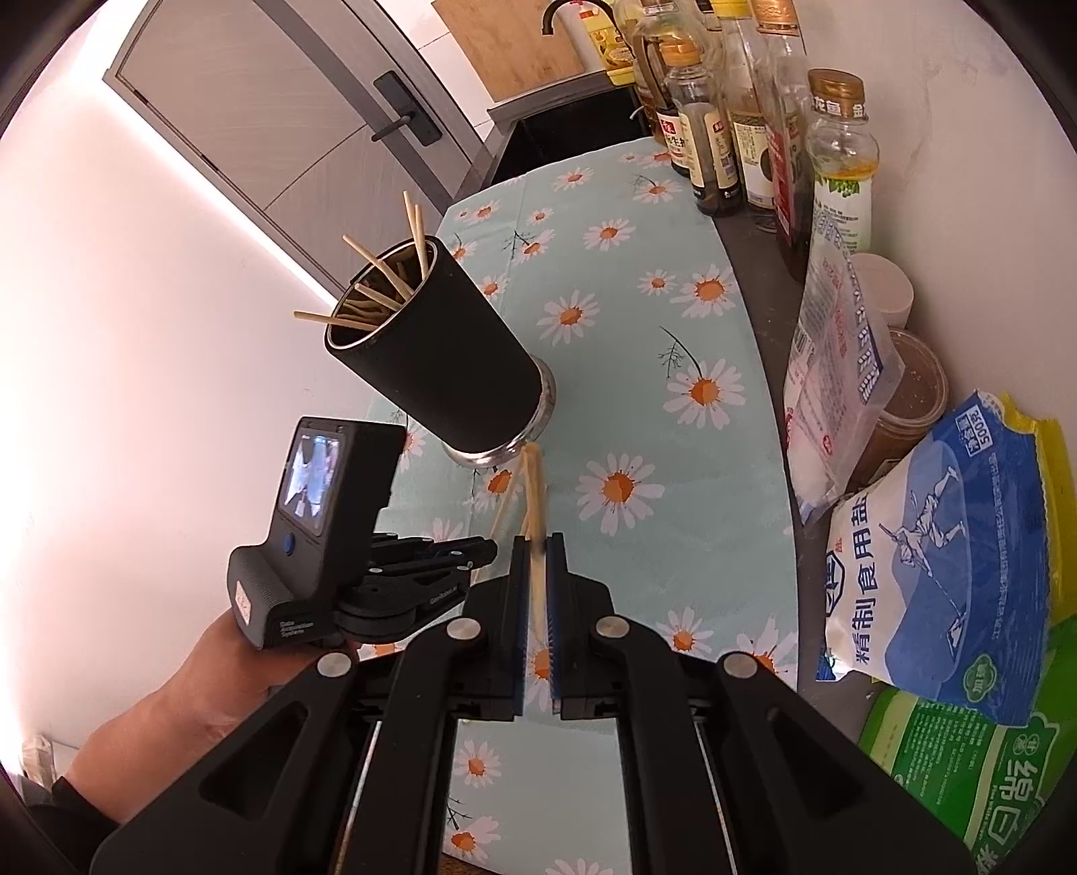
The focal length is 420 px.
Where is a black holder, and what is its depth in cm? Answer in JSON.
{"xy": [446, 359], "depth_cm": 25.9}
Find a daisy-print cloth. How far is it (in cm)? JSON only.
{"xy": [596, 256], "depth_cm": 41.2}
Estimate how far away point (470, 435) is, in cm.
32.5
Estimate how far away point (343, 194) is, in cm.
110.7
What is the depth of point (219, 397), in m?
1.125
